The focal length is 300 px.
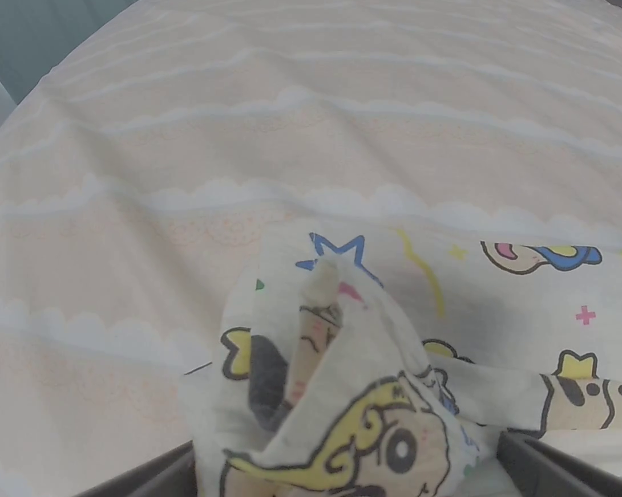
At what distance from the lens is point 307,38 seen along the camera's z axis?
23.5cm

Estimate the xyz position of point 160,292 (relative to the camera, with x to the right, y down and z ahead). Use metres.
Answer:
(-0.061, 0.016, 0.113)

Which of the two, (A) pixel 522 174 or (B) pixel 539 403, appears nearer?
(B) pixel 539 403

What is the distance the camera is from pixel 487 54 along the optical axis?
0.676 feet

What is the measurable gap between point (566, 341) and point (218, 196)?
154 millimetres

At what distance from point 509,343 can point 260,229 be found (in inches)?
4.06

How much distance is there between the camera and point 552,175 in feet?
0.41

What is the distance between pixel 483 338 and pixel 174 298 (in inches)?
4.43

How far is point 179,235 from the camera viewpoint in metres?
0.13

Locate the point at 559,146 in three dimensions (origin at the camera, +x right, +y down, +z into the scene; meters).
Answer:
(0.146, -0.069, 0.139)

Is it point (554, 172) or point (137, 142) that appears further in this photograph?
point (137, 142)

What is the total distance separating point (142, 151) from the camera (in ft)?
0.56

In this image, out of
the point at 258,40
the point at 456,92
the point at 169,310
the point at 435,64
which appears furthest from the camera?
the point at 258,40

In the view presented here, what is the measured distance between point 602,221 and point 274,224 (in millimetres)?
163

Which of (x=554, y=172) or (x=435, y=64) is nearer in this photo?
(x=554, y=172)

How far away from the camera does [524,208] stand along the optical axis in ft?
0.38

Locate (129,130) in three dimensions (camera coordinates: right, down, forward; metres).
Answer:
(-0.127, -0.084, 0.190)

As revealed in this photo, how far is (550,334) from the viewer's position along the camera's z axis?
7.7cm

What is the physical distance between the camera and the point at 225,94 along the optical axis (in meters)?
0.19

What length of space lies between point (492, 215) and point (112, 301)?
16.9cm

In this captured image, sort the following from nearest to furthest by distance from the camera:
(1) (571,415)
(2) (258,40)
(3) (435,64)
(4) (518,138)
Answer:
1. (1) (571,415)
2. (4) (518,138)
3. (3) (435,64)
4. (2) (258,40)

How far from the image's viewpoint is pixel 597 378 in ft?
0.21

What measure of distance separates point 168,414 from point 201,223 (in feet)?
0.26
